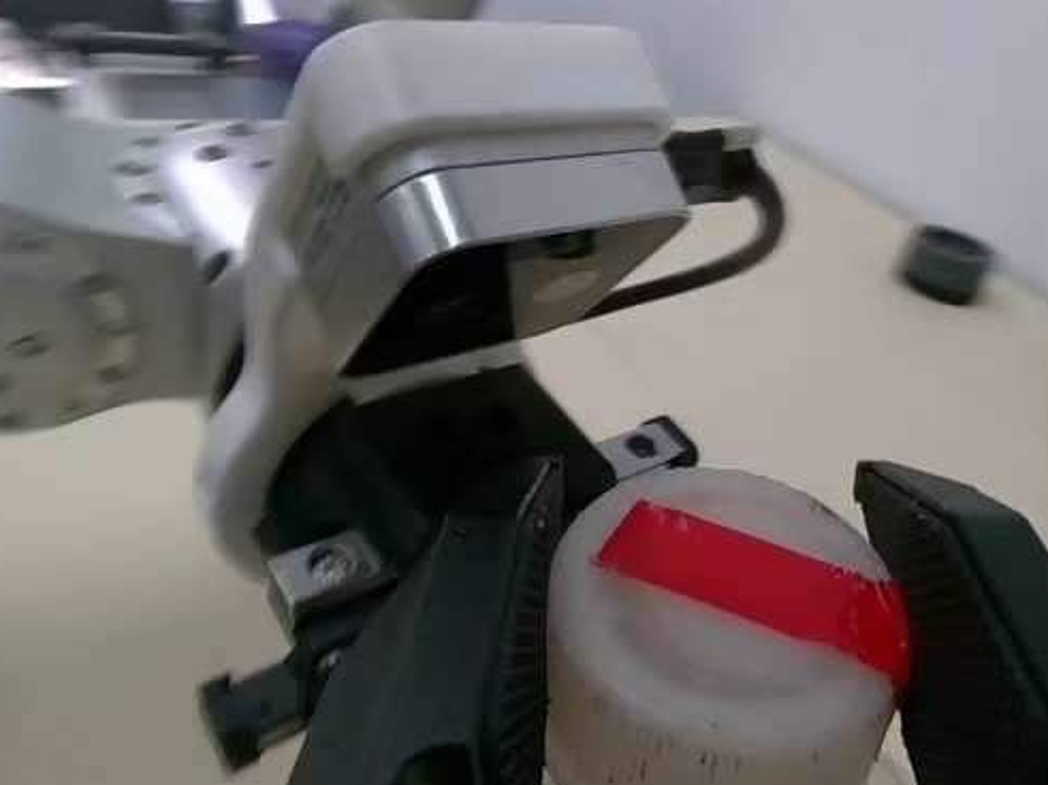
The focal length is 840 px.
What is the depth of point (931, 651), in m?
0.079
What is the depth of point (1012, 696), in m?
0.064
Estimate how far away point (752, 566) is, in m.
0.084
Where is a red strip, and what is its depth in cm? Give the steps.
Position in the image: (814, 600)
Endpoints: (620, 522), (908, 640)
Apparent size = √((908 - 620)² + (640 - 522)²) = 311 px
Actual size ≈ 3.1 cm
Distance from the camera = focal length · actual size / apparent size = 840 · 3.1 / 311 = 8.4 cm
